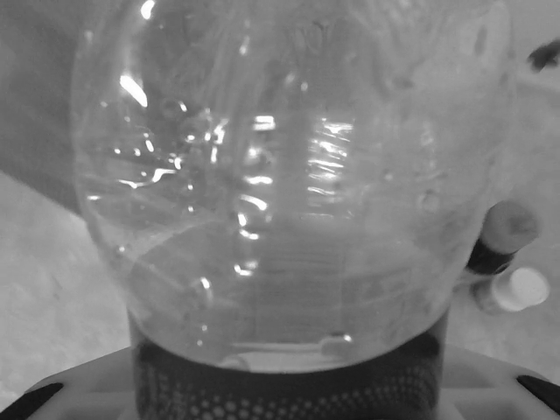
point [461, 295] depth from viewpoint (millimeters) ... 277
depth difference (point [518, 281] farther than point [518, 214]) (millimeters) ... 34
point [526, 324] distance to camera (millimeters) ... 270
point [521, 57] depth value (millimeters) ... 373
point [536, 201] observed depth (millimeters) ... 314
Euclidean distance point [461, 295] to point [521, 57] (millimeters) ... 284
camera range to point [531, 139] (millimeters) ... 342
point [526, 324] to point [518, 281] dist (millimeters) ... 66
